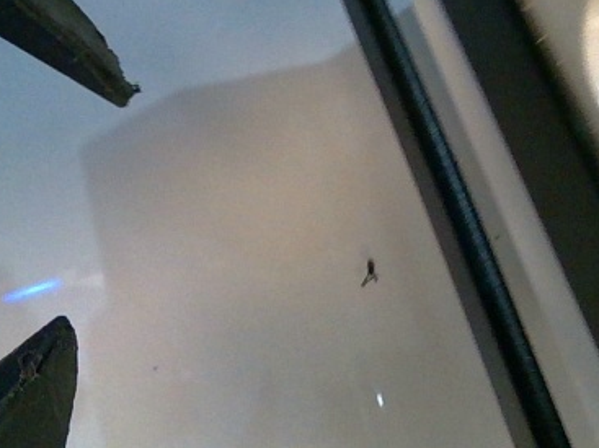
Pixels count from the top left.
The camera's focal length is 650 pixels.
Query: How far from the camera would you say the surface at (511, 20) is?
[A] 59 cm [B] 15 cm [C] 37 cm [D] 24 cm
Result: [B]
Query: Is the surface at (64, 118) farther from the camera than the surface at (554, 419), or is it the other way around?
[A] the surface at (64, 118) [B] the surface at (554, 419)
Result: [A]
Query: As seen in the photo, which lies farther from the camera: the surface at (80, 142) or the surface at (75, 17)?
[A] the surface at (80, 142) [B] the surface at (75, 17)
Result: [A]
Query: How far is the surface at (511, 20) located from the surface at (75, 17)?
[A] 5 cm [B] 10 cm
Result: [B]
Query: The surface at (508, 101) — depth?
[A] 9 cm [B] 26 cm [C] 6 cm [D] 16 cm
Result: [D]
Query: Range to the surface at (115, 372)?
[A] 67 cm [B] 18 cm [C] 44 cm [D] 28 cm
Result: [D]
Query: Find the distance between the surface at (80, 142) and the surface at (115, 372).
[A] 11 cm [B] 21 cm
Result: [A]
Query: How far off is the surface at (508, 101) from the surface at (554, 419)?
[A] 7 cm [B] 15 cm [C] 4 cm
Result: [A]
